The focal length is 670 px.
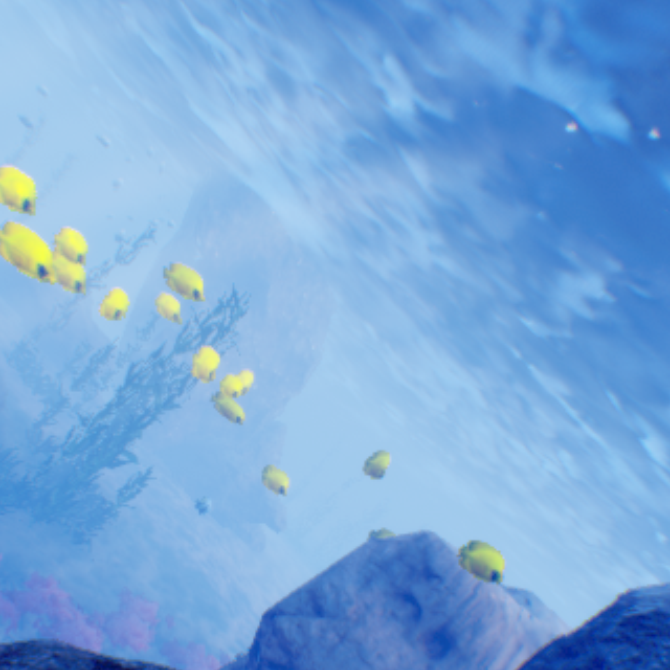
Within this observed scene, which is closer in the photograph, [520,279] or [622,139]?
[622,139]

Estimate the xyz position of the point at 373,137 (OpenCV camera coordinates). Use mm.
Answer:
(801, -4861, 19039)

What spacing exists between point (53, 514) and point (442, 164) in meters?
13.6

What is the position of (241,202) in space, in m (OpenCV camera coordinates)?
(-4.79, -6.17, 34.27)

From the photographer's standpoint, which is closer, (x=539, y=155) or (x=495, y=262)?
(x=539, y=155)

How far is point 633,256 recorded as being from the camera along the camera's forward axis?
555 inches

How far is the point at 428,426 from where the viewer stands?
46.3m

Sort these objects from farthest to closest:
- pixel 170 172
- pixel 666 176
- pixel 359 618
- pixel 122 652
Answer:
pixel 170 172
pixel 122 652
pixel 666 176
pixel 359 618

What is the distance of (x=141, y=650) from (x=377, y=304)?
776 inches

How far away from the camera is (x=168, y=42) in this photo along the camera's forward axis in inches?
1056

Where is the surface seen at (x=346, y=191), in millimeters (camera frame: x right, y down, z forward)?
(164, -4459, 23812)

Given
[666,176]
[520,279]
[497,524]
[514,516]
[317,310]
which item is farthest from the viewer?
[497,524]

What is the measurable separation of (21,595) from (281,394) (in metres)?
23.2

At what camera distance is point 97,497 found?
20.7 meters

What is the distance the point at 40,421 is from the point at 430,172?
14.7 meters

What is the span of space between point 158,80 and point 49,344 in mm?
12983

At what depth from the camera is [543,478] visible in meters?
32.4

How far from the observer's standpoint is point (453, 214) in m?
18.8

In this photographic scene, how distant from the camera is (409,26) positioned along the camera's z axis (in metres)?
14.2

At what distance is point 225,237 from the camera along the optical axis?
33.8m

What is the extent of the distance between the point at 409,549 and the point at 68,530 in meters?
12.3

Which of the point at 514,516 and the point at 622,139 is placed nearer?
the point at 622,139

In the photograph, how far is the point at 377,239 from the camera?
2503cm
